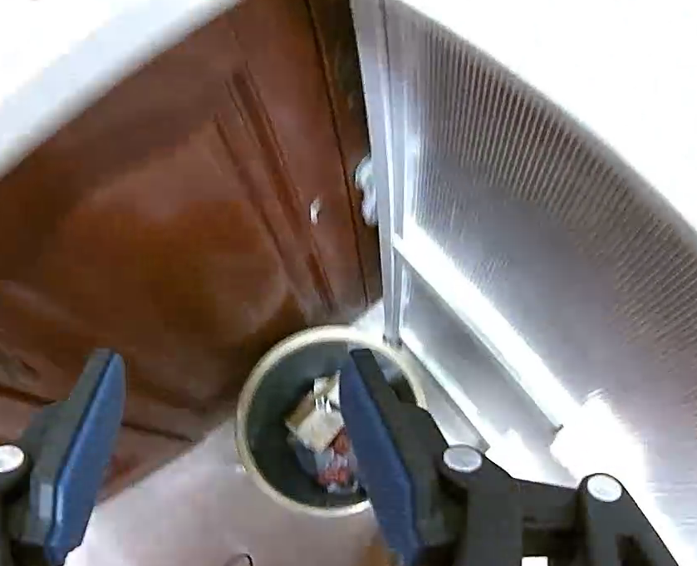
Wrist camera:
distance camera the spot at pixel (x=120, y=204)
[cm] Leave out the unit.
29.6
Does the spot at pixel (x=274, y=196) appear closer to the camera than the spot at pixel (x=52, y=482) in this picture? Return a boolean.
false
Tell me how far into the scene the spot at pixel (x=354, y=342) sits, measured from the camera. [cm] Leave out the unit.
66.2
